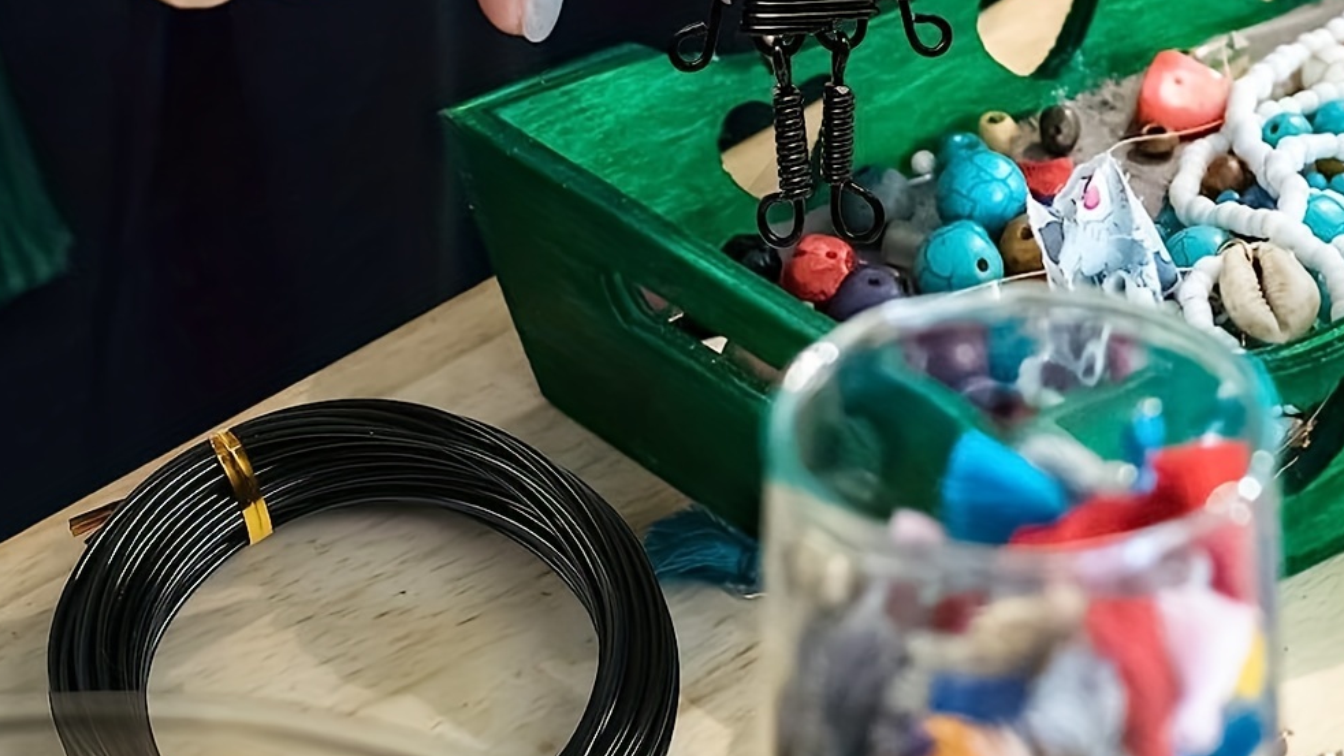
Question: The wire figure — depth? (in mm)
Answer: Roughly 590 millimeters.

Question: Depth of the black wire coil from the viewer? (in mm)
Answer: Approximately 561 millimeters.

